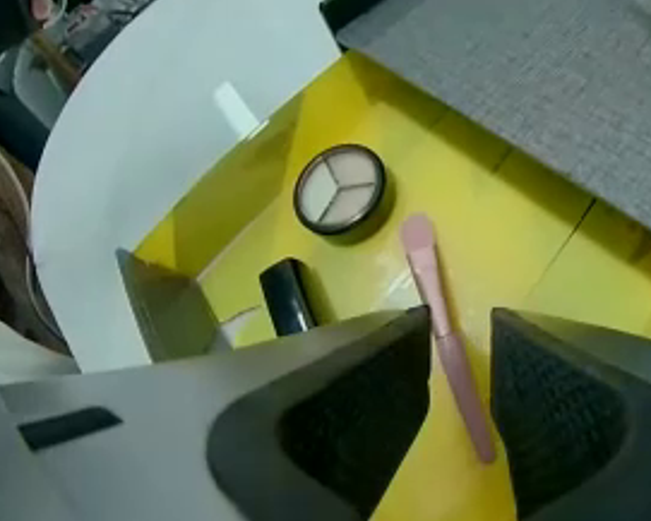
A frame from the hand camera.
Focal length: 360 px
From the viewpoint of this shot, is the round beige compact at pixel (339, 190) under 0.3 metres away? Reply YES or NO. YES
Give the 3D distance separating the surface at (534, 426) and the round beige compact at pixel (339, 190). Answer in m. 0.130 metres
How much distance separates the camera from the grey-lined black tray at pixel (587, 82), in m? 0.095 metres
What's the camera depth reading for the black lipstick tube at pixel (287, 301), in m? 0.171 metres
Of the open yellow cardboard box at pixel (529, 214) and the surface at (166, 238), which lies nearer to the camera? The open yellow cardboard box at pixel (529, 214)
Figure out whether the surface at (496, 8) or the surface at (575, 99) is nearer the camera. The surface at (575, 99)
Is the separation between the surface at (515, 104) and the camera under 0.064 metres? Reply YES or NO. NO
